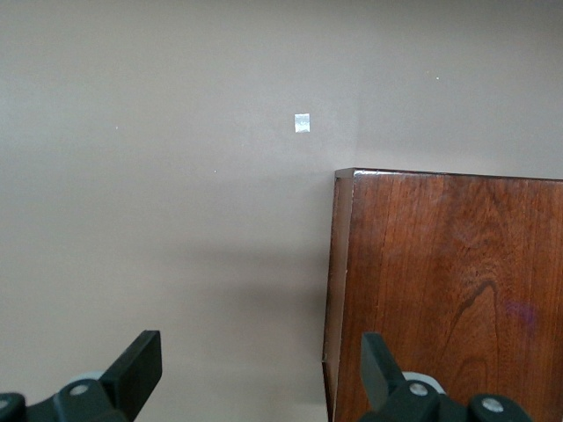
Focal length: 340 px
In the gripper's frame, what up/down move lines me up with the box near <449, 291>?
Down: 1.6 inches.

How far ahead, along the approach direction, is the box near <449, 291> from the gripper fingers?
Approximately 8.1 inches.

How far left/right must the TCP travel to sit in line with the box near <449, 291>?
Right: 7.5 inches.

